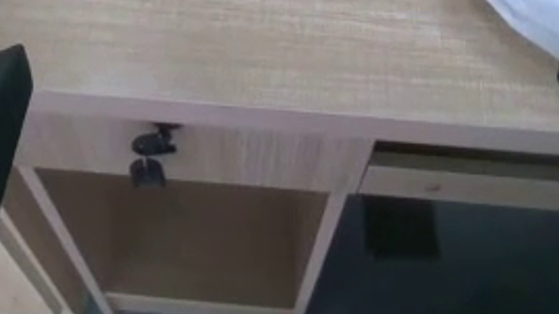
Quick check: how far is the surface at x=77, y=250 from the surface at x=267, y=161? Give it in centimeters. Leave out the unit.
35.7

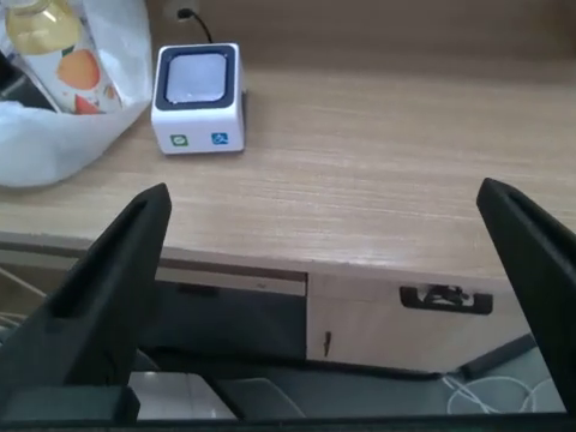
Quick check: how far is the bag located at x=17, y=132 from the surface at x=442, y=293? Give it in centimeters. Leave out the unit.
46.7

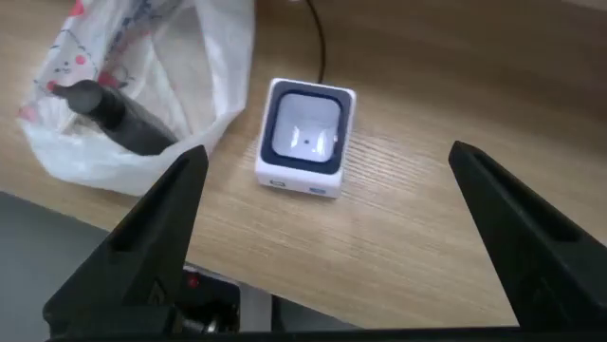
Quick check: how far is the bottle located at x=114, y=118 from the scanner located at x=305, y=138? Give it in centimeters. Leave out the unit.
17.9

